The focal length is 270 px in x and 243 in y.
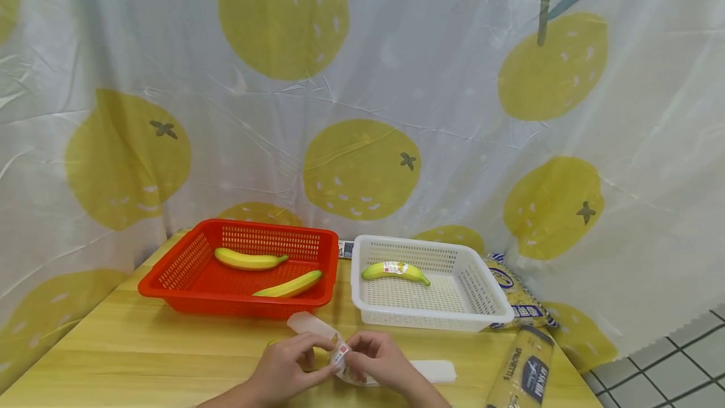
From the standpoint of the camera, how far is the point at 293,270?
28.01 inches

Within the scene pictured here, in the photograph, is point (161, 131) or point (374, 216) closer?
point (161, 131)

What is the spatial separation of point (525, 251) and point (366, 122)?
0.61 meters

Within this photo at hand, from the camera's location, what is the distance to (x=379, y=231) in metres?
0.86

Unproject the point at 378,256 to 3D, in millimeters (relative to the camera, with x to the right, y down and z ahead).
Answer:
(25, 166, 766)

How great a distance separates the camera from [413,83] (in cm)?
62.3

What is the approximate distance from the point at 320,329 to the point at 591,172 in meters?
0.74

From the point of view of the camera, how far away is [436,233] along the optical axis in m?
0.85

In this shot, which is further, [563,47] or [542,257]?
[542,257]

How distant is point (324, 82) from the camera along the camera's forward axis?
0.61 metres

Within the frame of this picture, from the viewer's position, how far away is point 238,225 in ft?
2.34

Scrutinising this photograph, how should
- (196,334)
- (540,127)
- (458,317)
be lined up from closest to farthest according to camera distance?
(196,334), (458,317), (540,127)

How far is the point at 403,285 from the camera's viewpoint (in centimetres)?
71.8

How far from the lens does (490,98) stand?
0.65 m

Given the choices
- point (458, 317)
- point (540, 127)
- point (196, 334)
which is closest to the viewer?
point (196, 334)

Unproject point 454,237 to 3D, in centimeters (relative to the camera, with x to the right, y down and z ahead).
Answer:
(27.1, 11.9, 86.2)

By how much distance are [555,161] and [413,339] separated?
0.64 metres

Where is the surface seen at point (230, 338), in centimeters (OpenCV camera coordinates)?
(-26.6, 28.4, 50.9)

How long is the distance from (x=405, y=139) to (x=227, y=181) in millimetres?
495

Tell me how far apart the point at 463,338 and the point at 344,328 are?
0.863ft

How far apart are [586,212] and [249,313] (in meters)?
0.79

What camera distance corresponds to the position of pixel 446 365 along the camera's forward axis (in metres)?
0.53

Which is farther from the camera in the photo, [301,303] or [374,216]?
[374,216]
